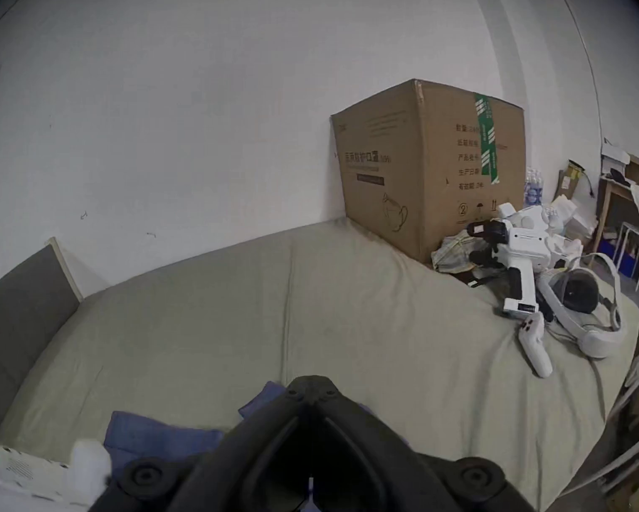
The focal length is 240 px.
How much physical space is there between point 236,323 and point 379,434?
1.632 ft

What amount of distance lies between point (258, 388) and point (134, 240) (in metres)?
0.992

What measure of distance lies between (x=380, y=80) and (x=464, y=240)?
0.908 m

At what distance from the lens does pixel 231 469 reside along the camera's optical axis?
0.043 m

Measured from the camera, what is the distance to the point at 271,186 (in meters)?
1.020

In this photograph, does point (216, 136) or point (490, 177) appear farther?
point (216, 136)

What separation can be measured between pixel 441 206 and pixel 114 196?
1267 mm

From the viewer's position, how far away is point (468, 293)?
0.479 meters

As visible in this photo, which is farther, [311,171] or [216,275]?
[311,171]

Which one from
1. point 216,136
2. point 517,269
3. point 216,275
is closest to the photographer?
point 517,269

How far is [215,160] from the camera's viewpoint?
2.962 feet

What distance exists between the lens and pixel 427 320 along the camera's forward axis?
42.5 cm

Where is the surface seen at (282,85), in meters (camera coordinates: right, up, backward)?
(-0.150, 0.742, -0.862)

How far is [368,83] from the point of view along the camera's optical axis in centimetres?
95.1

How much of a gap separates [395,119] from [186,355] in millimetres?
777

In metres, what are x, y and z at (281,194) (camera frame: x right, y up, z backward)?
(-0.170, 0.278, -1.046)

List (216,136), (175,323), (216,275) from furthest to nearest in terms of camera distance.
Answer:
(216,136) → (216,275) → (175,323)

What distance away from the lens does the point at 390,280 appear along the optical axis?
1.886ft

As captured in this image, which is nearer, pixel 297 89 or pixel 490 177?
pixel 490 177

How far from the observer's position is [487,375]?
283 mm

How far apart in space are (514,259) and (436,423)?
39.1cm

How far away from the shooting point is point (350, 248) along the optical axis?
789 mm

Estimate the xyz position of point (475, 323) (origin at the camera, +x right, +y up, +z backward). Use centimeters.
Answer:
(30.7, -12.4, -38.9)
